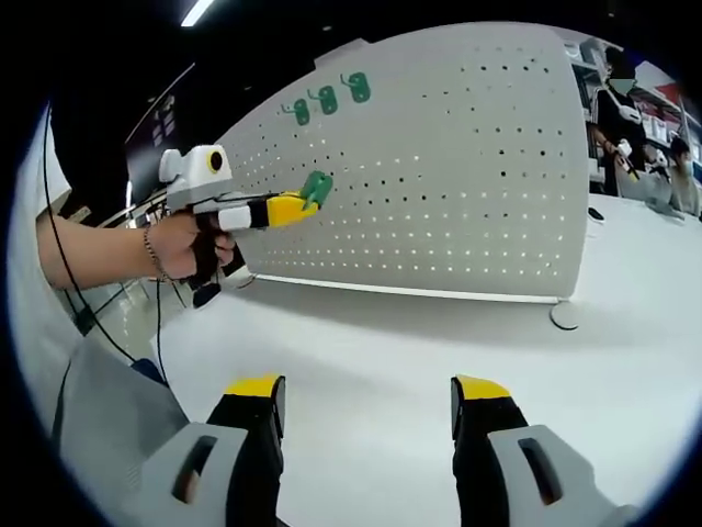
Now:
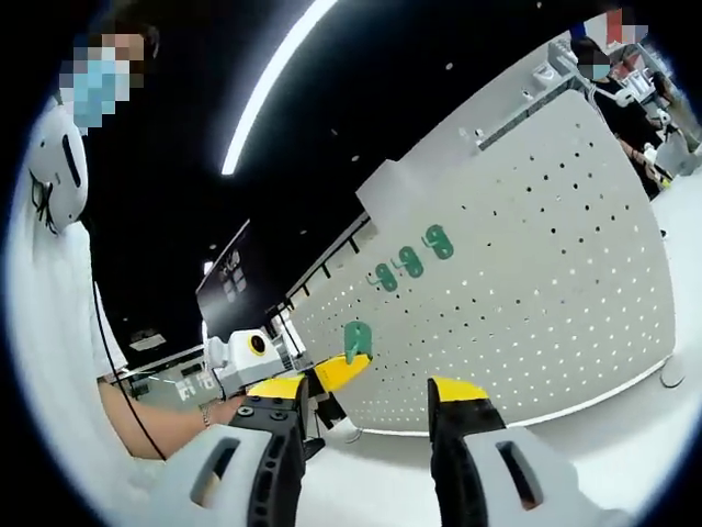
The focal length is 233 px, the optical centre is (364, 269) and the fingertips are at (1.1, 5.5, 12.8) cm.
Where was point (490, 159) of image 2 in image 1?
[449, 37]
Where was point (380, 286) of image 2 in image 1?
[293, 118]
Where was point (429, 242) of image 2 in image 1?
[348, 81]
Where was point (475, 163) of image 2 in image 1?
[431, 33]
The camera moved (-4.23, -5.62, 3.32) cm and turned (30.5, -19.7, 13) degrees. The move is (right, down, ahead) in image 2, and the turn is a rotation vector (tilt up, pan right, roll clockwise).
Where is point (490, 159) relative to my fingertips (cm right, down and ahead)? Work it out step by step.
Match in image 1: (449, 37)
Lens distortion: too large to triangulate
Estimated depth ≈ 21.4 cm
Right of the camera ≈ 14.4 cm
Down from the camera ≈ -12.5 cm
Offset = (right, down, depth) − fingertips = (14.4, -12.5, 21.4) − (1.1, 5.5, 12.8) = (13.3, -18.0, 8.6) cm
Between the fingers? no
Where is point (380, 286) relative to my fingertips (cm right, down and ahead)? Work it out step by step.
Match in image 1: (293, 118)
Lens distortion: too large to triangulate
Estimated depth ≈ 36.0 cm
Right of the camera = (x − centre x) × depth / focal length = (380 − 364) × 36.0 / 233 = 2.5 cm
Down from the camera = (y − centre y) × depth / focal length = (286 − 269) × 36.0 / 233 = 2.6 cm
Offset = (right, down, depth) − fingertips = (2.5, 2.6, 36.0) − (1.1, 5.5, 12.8) = (1.4, -2.9, 23.2) cm
Between the fingers? no
